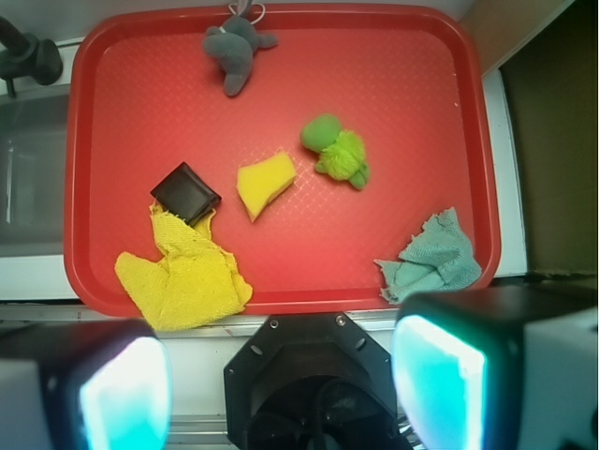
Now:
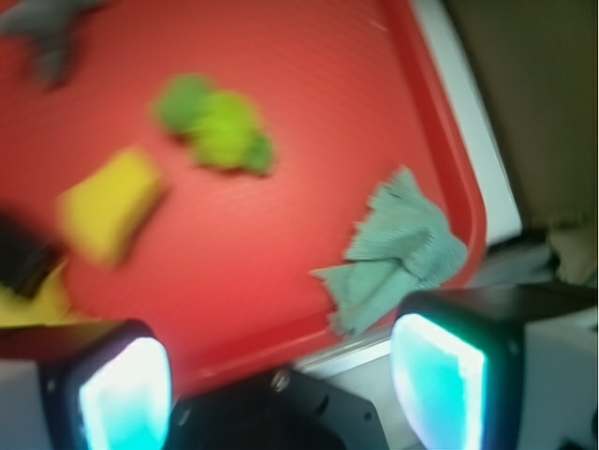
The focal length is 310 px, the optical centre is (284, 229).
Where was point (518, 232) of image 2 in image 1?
[524, 273]
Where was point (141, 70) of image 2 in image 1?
[296, 102]
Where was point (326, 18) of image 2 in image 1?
[424, 94]
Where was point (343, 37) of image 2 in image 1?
[432, 110]
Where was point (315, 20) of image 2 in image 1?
[416, 94]
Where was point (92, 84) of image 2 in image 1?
[262, 102]
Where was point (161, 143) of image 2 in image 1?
[298, 152]
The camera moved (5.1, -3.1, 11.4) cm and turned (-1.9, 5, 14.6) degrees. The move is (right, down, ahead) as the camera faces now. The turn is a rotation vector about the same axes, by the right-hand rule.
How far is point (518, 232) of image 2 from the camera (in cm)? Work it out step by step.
In image 1: (524, 273)
Lens distortion: too large to triangulate
Depth ≈ 23.8 cm
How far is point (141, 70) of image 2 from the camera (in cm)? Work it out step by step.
In image 1: (296, 102)
Lens distortion: small
With the camera's turn undone = (296, 102) rotated by (1.9, -5, -14.6) degrees = (235, 94)
Disparity in x = 235 - 141 = 94 px
Pixels from centre = 235 - 284 = -49 px
Depth = (focal length · move right - pixels from centre · move ahead) / disparity = (310 · 5.1 - (-49) · 11.4) / 94 = (1581 - (-558.6)) / 94 = 2139.6 / 94 = 22.8 cm
